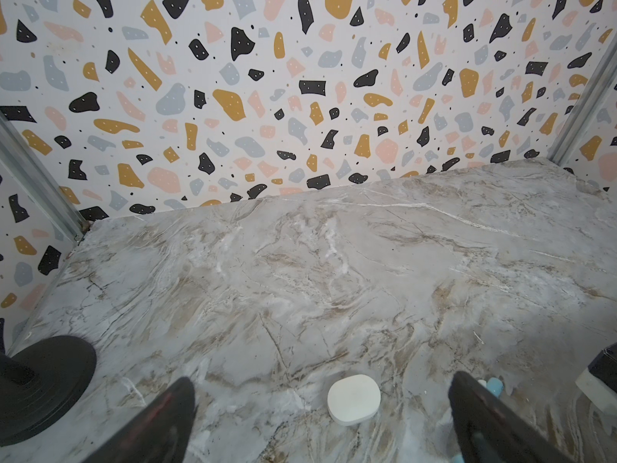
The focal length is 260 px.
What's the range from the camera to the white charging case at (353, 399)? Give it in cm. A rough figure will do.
27cm.
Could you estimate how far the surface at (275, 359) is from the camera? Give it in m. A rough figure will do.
0.33m.
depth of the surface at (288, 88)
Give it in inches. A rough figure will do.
20in.
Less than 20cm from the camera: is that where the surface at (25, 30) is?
No.
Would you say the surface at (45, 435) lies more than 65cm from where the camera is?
No.
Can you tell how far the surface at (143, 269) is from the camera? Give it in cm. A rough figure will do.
46cm.
